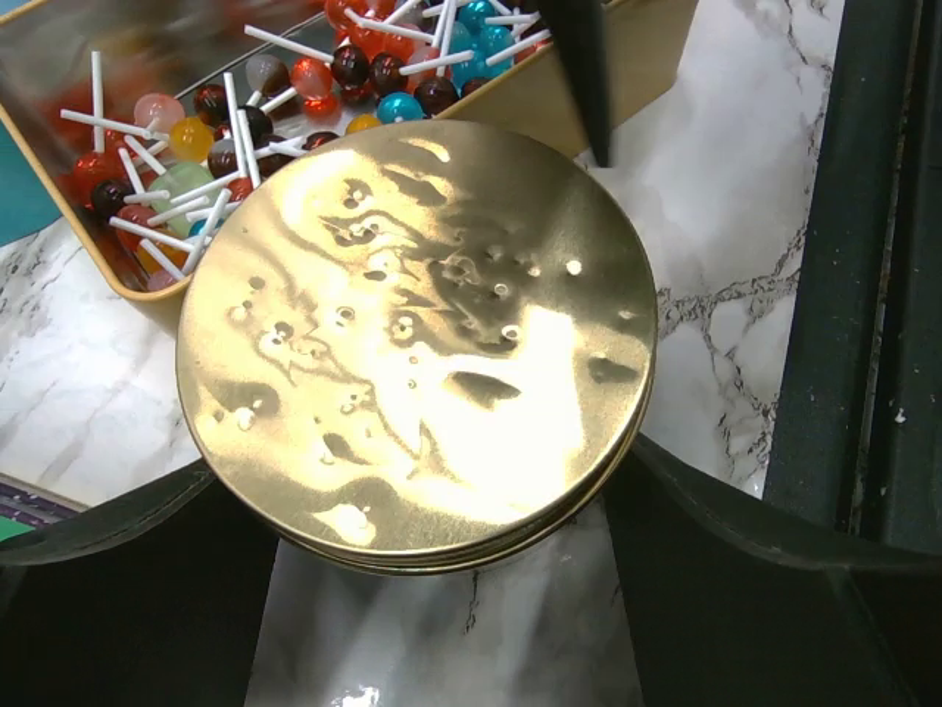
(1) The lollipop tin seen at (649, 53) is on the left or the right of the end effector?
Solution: Right
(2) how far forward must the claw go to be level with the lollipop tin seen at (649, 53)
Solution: 4.1 in
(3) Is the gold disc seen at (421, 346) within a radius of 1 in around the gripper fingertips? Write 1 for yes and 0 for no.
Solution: 0
